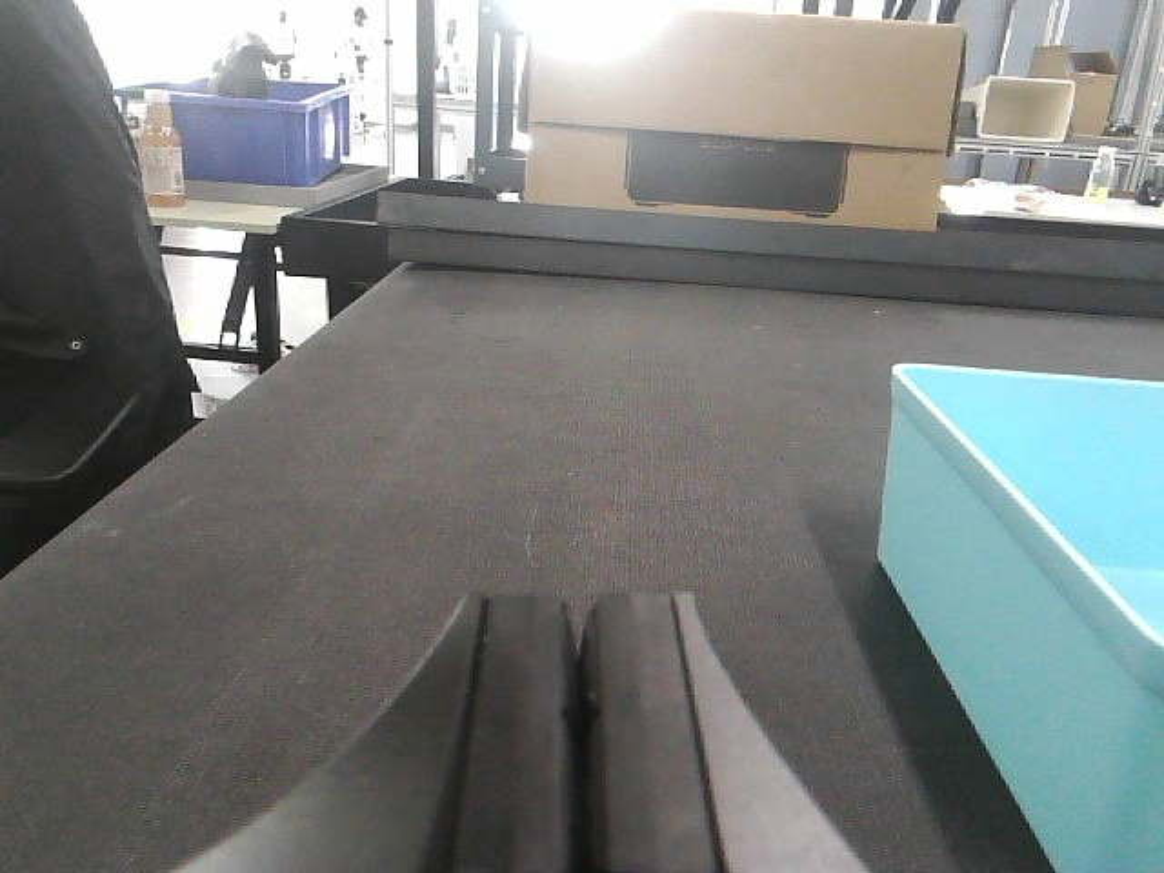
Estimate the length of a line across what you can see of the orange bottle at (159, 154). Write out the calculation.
Real size ≈ 17.5 cm
Endpoints: (154, 89), (164, 205)
Size in pixels = sqrt((164 - 154)^2 + (205 - 89)^2) = 116 px
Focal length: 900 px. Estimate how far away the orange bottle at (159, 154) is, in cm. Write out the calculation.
Depth = focal length * real size / size in pixels = 900 * 17.5 / 116 = 135.8 cm
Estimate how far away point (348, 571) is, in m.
0.414
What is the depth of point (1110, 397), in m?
0.415
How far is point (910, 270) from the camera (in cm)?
96.5
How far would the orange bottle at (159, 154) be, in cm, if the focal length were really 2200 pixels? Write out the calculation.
Depth = focal length * real size / size in pixels = 2200 * 17.5 / 116 = 331.9 cm
